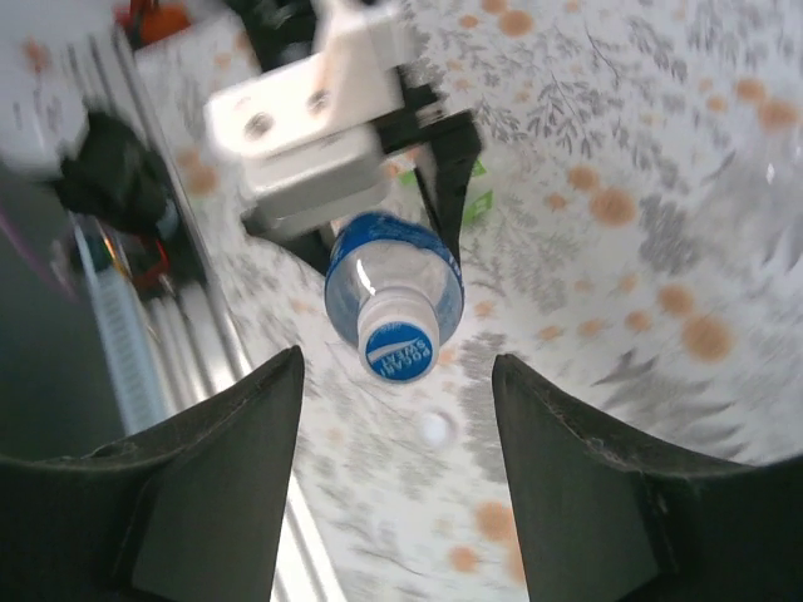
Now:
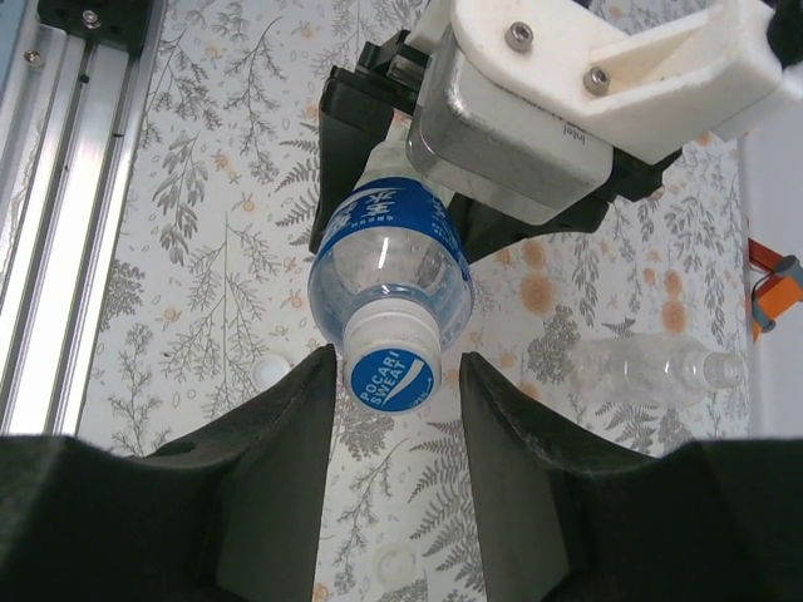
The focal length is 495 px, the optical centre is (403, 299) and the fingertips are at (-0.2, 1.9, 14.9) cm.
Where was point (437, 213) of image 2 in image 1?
[377, 222]
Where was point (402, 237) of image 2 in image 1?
[355, 257]
